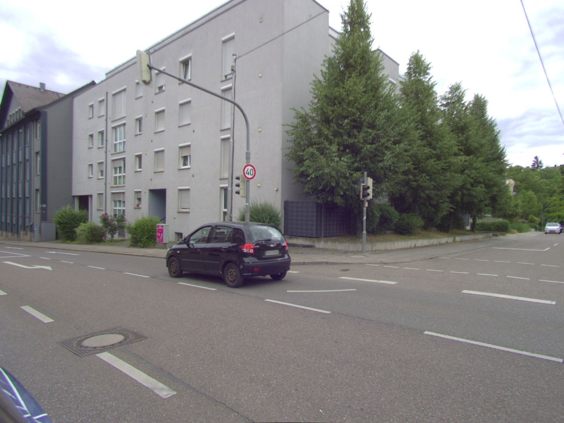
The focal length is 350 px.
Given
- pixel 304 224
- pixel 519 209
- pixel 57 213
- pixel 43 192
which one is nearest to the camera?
pixel 304 224

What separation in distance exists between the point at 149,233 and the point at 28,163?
2636 centimetres

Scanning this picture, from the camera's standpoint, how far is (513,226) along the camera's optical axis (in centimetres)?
4404

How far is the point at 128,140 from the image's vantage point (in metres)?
28.3

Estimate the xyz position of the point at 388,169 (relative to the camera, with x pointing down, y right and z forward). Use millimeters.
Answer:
(-1815, 4767, 15535)

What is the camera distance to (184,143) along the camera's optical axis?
22900 millimetres

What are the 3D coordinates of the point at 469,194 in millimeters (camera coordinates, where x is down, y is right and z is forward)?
(-1111, 12778, 23599)

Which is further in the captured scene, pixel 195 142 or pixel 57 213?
pixel 57 213

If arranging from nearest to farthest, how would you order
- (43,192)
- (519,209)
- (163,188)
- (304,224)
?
1. (304,224)
2. (163,188)
3. (43,192)
4. (519,209)

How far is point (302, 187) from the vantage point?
1827cm

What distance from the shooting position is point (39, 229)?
116ft

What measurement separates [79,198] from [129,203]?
42.7 ft

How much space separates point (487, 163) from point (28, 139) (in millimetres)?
46301

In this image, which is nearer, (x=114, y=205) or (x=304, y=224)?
(x=304, y=224)

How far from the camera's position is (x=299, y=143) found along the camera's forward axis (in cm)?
1606

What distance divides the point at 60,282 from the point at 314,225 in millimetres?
10020

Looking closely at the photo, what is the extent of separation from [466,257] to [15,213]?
1953 inches

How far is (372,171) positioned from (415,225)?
6.55 metres

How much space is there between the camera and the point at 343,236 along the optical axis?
57.9ft

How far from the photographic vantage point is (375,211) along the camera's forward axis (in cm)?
1719

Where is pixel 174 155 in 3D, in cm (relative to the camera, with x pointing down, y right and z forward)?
(-365, -717, 2364)

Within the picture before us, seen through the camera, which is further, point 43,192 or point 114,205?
point 43,192

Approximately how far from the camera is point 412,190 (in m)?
19.7
